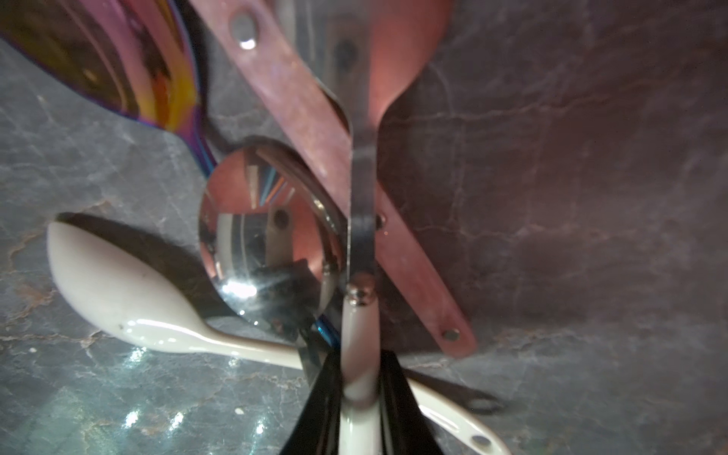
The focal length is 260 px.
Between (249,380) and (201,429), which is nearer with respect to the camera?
(249,380)

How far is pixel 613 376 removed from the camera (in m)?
0.096

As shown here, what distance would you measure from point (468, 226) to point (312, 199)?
46 millimetres

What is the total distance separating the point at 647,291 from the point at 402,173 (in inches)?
3.36

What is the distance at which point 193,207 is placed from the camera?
82 mm

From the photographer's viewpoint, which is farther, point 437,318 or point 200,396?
point 200,396

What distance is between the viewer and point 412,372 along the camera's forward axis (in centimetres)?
10.5

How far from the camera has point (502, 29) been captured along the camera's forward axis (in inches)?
2.22

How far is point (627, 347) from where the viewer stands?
0.090 meters

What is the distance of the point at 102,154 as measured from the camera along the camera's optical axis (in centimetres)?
7.7

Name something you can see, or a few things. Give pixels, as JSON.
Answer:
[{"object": "spoon", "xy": [360, 326]}]

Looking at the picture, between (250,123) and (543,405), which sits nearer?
(250,123)

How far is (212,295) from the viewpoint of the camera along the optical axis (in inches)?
3.83

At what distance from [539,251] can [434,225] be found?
3.3 cm

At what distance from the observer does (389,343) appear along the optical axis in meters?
0.100

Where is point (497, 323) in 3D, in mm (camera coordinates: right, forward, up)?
(49, 91, -33)

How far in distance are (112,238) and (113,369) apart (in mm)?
76

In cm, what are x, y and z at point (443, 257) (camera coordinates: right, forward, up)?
(2.7, 8.2, -1.0)
